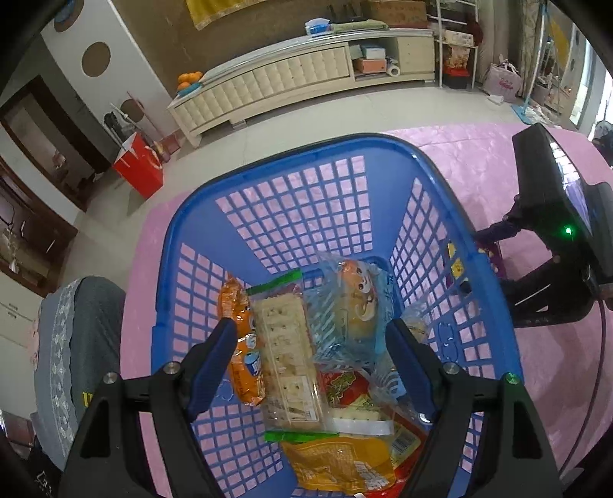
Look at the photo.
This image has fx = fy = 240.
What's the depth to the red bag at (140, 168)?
Approx. 105.6 centimetres
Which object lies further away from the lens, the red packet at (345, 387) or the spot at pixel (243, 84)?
The spot at pixel (243, 84)
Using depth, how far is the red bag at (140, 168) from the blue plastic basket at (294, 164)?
Approx. 142.8 centimetres
